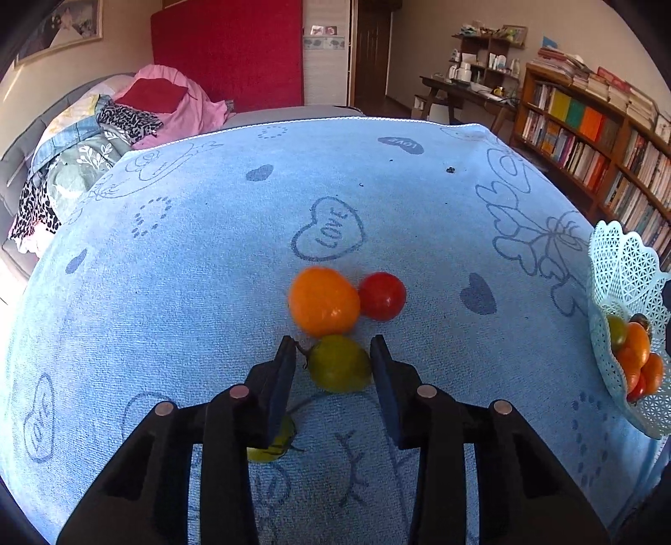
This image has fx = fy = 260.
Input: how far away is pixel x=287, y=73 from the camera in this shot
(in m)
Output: 2.122 meters
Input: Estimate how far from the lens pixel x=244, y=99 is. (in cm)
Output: 222.4 centimeters
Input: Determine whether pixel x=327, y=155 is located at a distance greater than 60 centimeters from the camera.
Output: No
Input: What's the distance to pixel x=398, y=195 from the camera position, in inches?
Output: 9.5 inches
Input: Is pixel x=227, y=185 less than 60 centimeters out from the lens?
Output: Yes
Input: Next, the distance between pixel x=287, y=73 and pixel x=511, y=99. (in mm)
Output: 2204 millimeters
